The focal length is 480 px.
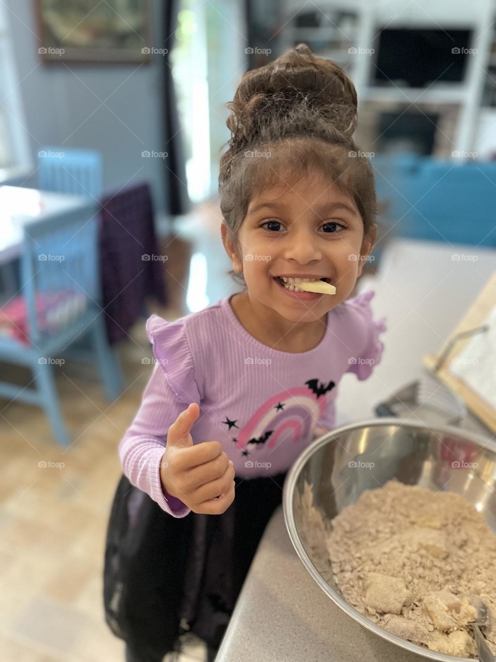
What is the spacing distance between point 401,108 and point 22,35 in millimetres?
3727

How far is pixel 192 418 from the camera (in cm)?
36

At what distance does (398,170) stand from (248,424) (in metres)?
1.15

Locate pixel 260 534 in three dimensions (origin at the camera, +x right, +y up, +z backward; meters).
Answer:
(0.01, -0.24, -0.56)

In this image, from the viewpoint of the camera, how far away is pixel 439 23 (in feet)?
14.6

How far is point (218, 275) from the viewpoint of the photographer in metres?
0.72

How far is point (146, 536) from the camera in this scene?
21.6 inches

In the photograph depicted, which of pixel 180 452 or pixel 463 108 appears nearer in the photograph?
pixel 180 452

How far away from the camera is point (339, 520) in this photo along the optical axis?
53cm

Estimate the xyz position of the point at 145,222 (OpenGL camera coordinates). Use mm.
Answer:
(-368, 392, -1727)

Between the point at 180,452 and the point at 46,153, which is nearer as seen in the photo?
the point at 180,452

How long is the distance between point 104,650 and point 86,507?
1.29 ft

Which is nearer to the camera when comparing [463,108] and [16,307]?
[16,307]

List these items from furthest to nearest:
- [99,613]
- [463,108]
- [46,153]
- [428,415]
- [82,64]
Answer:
1. [463,108]
2. [82,64]
3. [46,153]
4. [99,613]
5. [428,415]

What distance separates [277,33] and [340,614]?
17.2 feet

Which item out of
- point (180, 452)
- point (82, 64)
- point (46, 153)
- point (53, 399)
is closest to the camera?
point (180, 452)

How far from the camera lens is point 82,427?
5.26ft

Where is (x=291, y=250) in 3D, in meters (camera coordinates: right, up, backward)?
(0.04, 0.07, -0.39)

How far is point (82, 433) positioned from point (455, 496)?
128 cm

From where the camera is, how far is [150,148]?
10.4 ft

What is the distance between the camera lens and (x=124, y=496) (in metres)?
0.57

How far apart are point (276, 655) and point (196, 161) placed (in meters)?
3.22

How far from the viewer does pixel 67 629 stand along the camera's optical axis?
1062 millimetres
